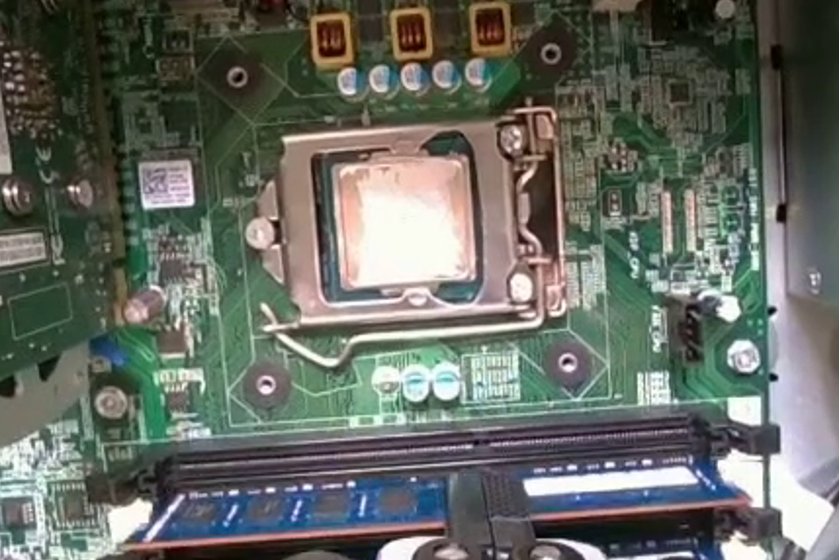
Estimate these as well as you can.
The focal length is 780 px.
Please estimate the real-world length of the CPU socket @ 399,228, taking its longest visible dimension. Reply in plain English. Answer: Physically, the CPU socket @ 399,228 is about 2.9 inches in length.
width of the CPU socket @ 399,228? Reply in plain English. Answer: The CPU socket @ 399,228 is approximately 2.0 inches in width.
